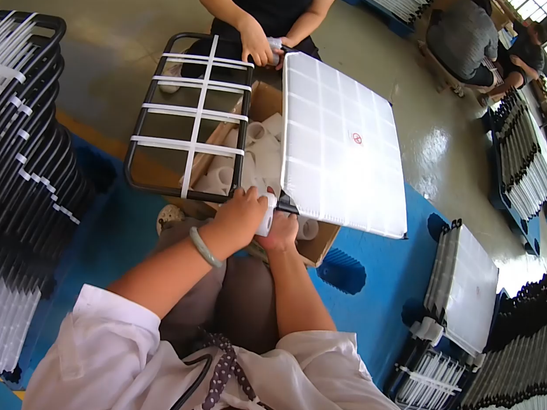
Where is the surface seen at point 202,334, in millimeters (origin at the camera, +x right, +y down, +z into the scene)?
(-113, 216, 403)

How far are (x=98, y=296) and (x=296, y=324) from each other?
314 mm

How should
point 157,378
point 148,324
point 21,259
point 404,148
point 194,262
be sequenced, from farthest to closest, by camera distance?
point 404,148, point 21,259, point 194,262, point 148,324, point 157,378

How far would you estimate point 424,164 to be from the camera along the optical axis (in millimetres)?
1419

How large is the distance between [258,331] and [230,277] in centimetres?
11.1

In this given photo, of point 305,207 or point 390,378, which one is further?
point 390,378

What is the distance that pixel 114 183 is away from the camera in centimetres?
77.0

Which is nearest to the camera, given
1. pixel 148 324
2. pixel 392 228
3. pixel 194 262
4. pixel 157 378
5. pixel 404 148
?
pixel 157 378

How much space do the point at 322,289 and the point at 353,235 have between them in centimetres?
23.6

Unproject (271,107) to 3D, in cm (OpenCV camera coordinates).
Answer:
(0.0, -29.8, 79.1)

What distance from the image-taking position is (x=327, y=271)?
1.010 m

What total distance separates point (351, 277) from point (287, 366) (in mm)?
727

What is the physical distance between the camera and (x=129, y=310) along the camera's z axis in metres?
0.264

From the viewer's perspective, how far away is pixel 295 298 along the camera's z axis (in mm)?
453

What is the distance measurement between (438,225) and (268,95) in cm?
96.8

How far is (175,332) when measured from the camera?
1.251 ft

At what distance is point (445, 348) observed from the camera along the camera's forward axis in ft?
3.240

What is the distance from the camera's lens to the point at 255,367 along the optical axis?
11.34 inches

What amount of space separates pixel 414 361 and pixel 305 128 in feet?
3.221

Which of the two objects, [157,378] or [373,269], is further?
[373,269]

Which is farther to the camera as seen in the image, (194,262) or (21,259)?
(21,259)

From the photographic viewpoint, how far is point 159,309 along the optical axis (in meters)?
0.318

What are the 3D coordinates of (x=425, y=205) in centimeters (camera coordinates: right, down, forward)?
(72.6, -1.0, 113.3)
